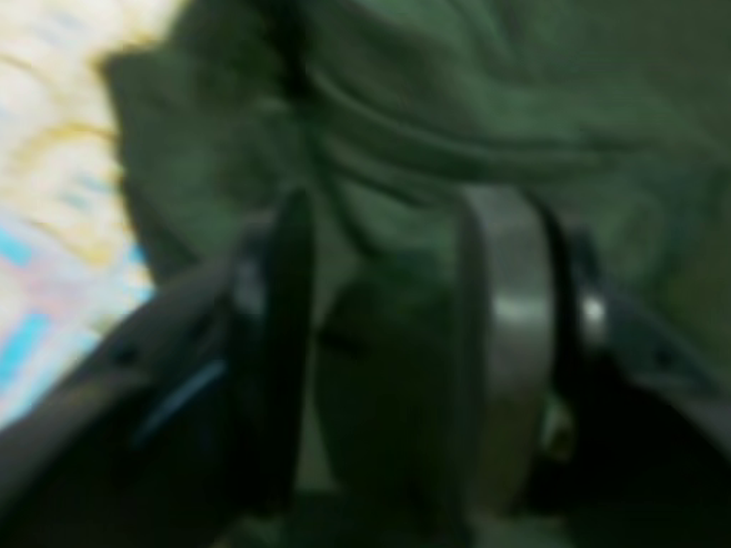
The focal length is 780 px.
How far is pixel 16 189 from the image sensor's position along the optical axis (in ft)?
0.647

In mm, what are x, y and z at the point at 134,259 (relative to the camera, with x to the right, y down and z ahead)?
(-59, -4, 202)

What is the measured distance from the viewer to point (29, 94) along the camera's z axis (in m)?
0.198

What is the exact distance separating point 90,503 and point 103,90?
152 mm

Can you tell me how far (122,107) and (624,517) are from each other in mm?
161

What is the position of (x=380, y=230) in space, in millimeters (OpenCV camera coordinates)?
(4, -11, 191)

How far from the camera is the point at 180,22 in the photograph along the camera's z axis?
20.1 centimetres

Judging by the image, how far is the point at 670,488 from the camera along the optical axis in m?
0.077

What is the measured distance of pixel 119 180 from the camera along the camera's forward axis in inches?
7.94

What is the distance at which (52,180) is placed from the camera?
0.199 meters

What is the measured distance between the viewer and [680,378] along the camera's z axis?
82 millimetres

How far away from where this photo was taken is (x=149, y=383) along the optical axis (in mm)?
82

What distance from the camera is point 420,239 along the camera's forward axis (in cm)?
19.1

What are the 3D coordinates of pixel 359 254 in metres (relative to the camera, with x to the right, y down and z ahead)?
(-0.001, -0.005, 0.191)

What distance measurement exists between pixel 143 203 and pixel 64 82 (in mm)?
37
